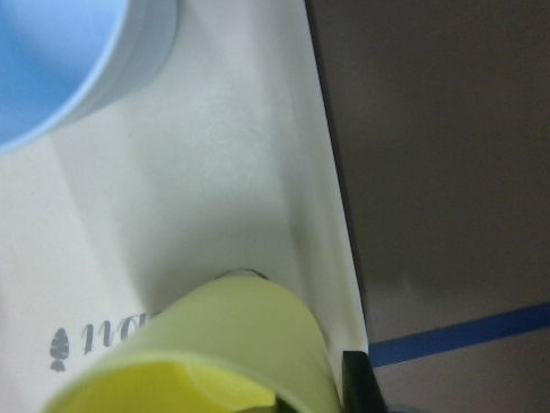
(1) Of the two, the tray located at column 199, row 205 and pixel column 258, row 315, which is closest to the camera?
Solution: pixel column 258, row 315
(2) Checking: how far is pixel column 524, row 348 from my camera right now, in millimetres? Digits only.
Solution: 199
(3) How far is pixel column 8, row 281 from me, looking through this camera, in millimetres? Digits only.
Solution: 193
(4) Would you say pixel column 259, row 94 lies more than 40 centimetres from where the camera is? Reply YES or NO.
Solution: NO
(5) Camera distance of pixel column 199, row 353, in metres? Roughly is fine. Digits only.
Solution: 0.13
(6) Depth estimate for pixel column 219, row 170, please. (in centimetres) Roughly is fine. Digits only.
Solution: 18
